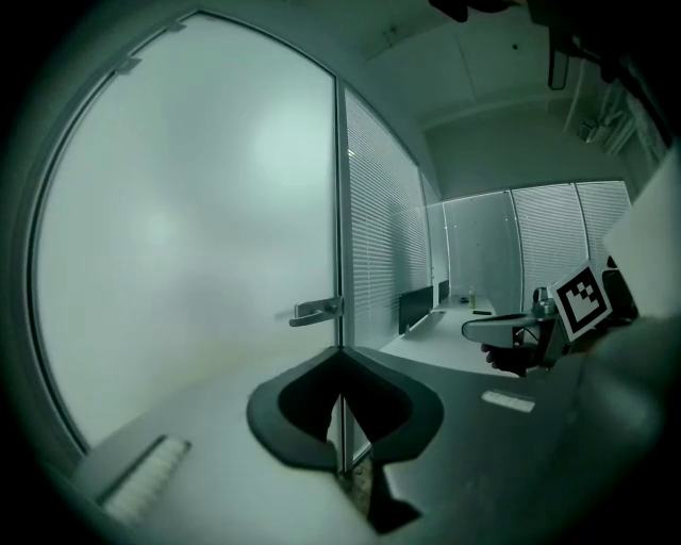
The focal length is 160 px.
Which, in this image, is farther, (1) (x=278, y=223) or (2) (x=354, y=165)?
(2) (x=354, y=165)

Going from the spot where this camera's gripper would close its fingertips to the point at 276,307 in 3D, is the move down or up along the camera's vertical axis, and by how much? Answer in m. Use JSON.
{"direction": "down", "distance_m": 0.053}

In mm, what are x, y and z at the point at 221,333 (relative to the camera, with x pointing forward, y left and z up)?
(313, 282, -154)

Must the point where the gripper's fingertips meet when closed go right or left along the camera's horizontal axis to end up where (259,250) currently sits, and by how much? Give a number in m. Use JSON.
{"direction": "left", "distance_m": 0.223}

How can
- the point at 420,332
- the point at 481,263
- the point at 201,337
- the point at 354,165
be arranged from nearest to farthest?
the point at 201,337 → the point at 354,165 → the point at 420,332 → the point at 481,263

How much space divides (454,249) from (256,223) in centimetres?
279.5

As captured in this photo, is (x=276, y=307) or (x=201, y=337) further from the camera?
(x=276, y=307)

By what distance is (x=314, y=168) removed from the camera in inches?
20.81

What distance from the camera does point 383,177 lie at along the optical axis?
2.955ft

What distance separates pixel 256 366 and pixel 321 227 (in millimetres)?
478

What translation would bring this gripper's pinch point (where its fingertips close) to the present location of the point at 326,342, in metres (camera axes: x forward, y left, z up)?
(0.433, 0.061, -0.211)

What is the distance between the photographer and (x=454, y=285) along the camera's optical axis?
2.256 metres

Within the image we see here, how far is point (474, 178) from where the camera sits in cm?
189.5

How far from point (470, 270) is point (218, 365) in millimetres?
2918

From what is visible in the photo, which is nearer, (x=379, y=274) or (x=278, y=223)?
(x=278, y=223)

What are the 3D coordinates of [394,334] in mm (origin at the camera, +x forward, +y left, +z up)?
(879, -314, -390)

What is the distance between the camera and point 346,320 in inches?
22.77

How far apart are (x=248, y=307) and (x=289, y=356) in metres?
0.200

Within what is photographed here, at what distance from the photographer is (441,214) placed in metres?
2.159

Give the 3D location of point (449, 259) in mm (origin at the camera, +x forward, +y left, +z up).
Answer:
(2322, -1772, 156)

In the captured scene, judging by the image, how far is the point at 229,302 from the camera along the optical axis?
0.333 meters

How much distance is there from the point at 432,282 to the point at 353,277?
125.2 cm

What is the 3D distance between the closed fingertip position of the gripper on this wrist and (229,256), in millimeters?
367

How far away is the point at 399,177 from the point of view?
1.089 metres

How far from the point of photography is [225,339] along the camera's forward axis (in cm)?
31.7

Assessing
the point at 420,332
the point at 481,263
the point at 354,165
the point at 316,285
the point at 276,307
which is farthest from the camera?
the point at 481,263

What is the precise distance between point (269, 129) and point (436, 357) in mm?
1091
